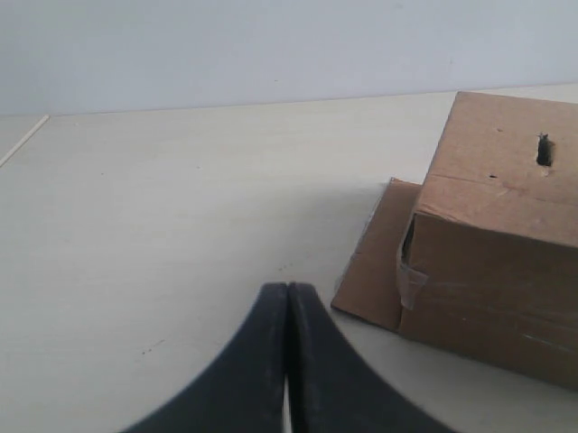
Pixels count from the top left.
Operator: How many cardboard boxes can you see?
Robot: You can see one cardboard box.
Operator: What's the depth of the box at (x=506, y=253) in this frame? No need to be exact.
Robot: Estimated at 24 cm.
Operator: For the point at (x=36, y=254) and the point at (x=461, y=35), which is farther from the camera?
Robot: It would be the point at (x=461, y=35).
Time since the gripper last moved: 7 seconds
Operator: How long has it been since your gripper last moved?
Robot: 7 seconds
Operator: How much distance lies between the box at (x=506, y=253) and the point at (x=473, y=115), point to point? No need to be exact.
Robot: Around 16 cm, point to point.
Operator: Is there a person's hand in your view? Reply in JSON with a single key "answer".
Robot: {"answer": "no"}
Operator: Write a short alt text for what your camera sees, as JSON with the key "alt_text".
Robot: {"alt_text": "A brown cardboard box with an open flap on a pale surface, with a dark pointed gripper at the bottom of the view."}
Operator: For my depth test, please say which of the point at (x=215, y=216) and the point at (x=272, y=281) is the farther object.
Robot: Looks like the point at (x=215, y=216).
